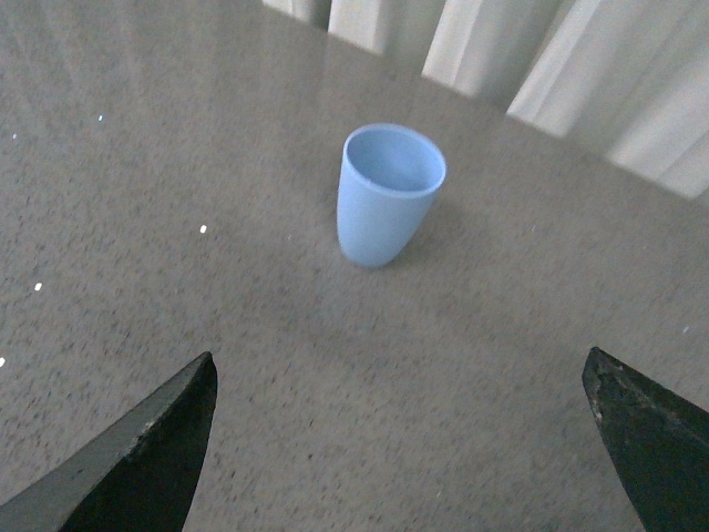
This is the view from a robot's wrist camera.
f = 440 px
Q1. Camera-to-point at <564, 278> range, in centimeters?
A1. about 43.1 cm

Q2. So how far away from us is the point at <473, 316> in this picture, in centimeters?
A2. about 38.2 cm

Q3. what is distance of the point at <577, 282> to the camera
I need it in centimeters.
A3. about 43.1 cm

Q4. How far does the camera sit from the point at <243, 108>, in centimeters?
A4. about 50.0 cm

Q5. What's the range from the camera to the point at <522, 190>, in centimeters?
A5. about 50.4 cm

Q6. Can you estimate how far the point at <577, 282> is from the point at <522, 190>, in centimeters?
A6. about 13.0 cm

